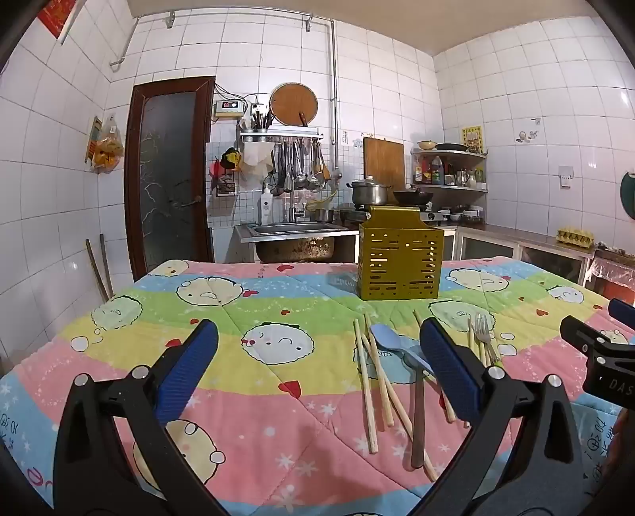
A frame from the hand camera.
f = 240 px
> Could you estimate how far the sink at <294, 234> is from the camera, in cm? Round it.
120
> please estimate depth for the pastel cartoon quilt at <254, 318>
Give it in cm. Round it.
36
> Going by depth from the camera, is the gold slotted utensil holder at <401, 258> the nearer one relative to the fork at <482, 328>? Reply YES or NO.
NO.
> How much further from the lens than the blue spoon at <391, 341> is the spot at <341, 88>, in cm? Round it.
143
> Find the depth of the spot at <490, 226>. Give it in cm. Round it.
173
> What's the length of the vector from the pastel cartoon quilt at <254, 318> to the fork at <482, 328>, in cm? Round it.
35
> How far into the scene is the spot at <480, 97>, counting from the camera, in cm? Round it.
164
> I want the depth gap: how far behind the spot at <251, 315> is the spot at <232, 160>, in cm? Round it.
98
